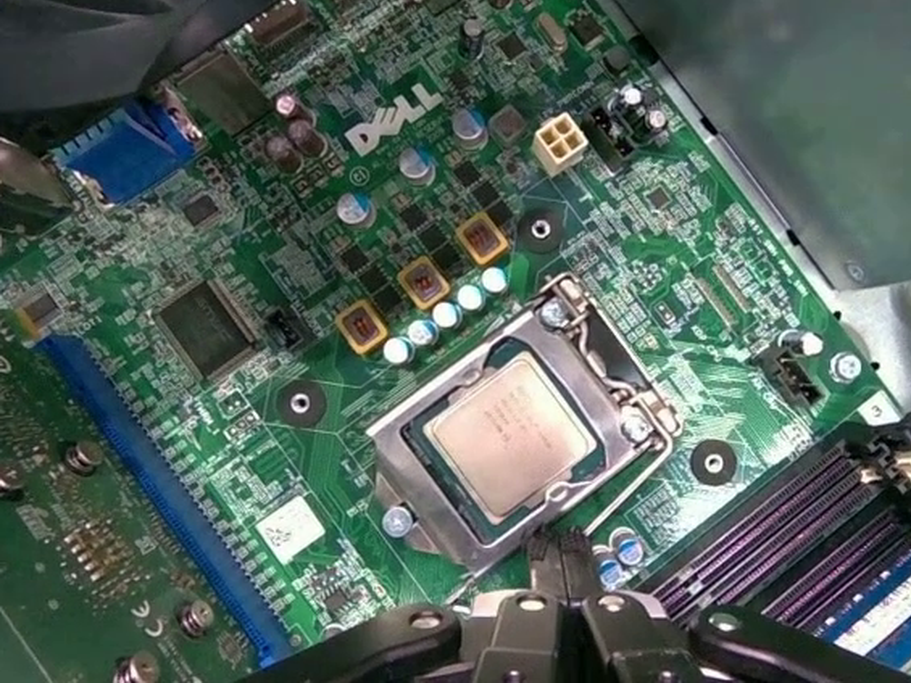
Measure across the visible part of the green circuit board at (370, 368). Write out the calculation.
Physical span ≈ 15.9 cm
Opposite edges: (197, 498), (690, 128)
Span in pixels = √((690 - 197)² + (498 - 128)²) = 616 px
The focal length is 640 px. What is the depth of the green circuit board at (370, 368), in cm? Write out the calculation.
Distance from the camera = focal length × physical span / span in pixels = 640 × 15.9 / 616 = 16.5 cm
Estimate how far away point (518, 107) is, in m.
0.170
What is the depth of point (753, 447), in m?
0.166
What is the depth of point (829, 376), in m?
0.169
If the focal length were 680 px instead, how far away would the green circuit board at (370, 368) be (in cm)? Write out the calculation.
Distance from the camera = focal length × physical span / span in pixels = 680 × 15.9 / 616 = 17.6 cm
